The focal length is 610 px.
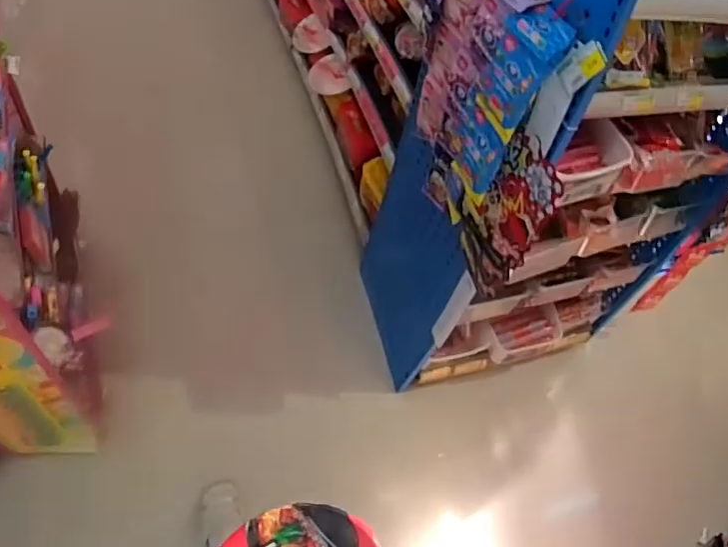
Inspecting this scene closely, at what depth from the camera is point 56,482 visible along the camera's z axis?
1411 millimetres

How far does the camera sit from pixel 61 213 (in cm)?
140.0

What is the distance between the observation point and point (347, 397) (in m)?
1.69

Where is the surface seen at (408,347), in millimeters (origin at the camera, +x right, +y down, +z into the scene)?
(117, 182, 1540)

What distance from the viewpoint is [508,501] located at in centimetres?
166.4

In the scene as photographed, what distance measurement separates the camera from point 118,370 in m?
1.61

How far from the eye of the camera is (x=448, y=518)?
163.8 centimetres

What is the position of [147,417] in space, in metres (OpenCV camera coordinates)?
(-0.582, 0.405, 1.586)

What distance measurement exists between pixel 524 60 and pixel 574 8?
0.11m

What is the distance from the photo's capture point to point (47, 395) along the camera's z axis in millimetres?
1062

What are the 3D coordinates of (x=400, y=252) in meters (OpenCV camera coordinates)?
(0.088, -0.048, 1.482)

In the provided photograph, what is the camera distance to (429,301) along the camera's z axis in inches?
55.50

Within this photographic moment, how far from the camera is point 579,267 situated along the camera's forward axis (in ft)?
4.89
